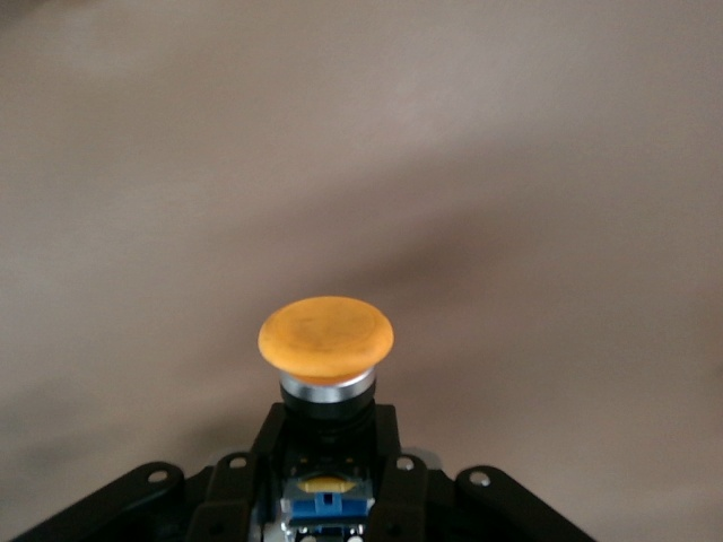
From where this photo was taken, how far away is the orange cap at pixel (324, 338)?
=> 0.130 meters.
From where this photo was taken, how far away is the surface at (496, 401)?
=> 0.480 meters.
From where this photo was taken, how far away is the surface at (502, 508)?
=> 0.098 meters.
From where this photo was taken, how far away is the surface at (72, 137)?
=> 0.451 meters.
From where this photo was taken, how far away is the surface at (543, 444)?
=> 0.488 meters.
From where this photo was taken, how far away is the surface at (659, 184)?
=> 0.390 meters.
